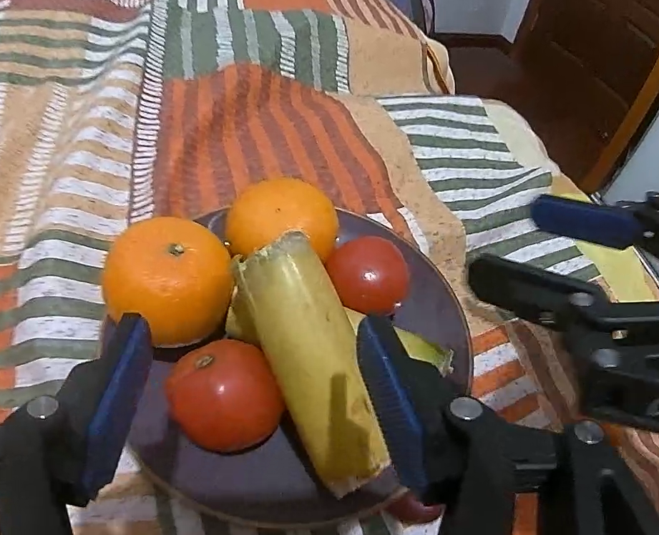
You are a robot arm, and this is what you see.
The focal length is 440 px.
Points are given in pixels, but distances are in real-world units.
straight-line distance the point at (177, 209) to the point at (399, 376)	8.4 inches
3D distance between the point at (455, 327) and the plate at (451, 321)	0.2 inches
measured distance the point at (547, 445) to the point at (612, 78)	81.4 inches
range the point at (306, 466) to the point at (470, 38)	86.8 inches
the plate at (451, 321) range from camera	9.6 inches
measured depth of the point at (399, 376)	3.8 inches
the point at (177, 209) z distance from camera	10.5 inches
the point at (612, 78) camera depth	59.8 inches
